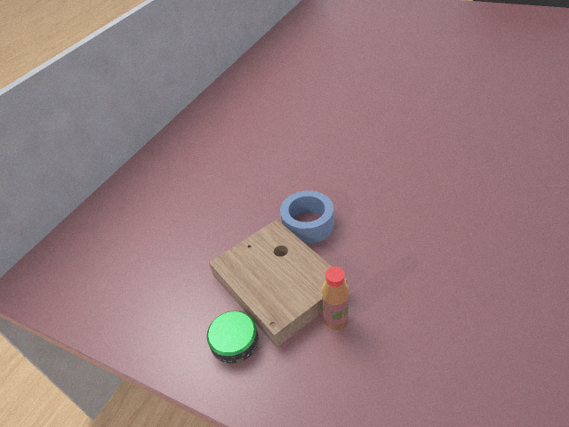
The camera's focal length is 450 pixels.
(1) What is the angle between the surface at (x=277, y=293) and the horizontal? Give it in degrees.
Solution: 0
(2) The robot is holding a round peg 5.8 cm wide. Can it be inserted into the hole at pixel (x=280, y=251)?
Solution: No
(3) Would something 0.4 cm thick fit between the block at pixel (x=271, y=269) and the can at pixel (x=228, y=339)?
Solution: Yes
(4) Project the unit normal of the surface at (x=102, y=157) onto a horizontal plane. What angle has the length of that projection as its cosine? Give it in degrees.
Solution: 0
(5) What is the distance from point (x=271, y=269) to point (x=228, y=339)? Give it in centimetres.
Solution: 15.3
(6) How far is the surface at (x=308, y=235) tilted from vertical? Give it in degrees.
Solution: 0
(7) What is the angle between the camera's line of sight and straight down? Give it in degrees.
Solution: 45
